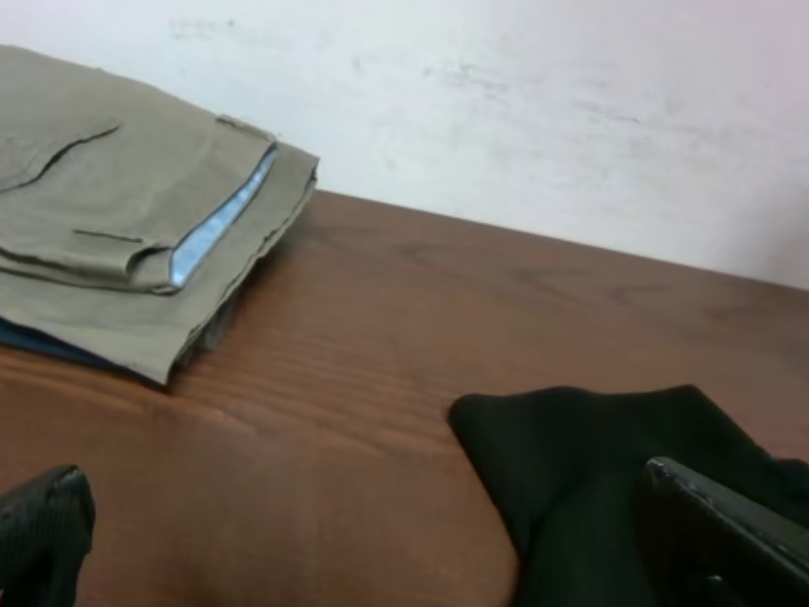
To grasp the dark fabric located at column 558, row 441, the jaws have to slide right.
Looking through the camera, the dark fabric located at column 558, row 441 is about 34.7 centimeters away.
